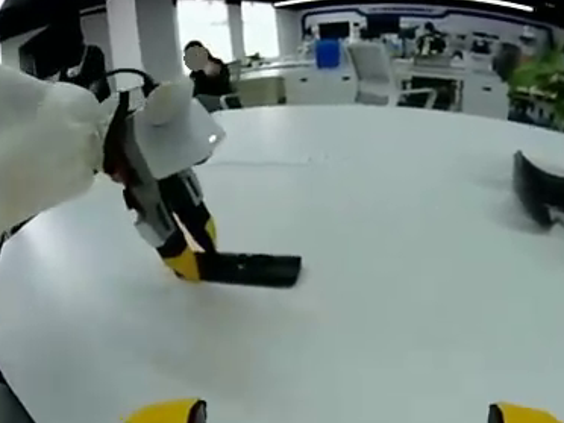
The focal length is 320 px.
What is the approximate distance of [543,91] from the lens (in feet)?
1.189

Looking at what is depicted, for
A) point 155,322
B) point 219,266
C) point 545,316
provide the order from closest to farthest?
point 545,316 → point 155,322 → point 219,266

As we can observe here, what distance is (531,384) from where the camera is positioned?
16.1 cm

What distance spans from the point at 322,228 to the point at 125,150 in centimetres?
25.1

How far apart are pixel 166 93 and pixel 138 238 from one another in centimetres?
29.5

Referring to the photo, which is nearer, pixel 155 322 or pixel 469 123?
pixel 155 322

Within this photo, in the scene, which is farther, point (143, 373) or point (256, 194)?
point (256, 194)

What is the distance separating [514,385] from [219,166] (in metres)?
0.638

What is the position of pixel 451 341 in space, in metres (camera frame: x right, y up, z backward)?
(0.136, -0.106, -0.219)

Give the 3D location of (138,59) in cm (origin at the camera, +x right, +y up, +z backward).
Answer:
(-168.6, 173.1, -310.2)

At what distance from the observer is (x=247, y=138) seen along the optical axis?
83.4 cm

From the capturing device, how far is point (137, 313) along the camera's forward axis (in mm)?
315

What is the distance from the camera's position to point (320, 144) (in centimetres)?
69.9

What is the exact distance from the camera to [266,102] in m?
3.015

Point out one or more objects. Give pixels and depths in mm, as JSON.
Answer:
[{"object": "wide white table", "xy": [387, 302], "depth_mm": 273}, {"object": "dark headset", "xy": [561, 196], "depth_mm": 326}, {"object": "black remote control", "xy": [253, 269], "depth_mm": 330}]

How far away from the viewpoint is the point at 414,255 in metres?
0.325

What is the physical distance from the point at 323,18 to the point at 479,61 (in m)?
3.728

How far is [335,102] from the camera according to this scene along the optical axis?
8.152ft
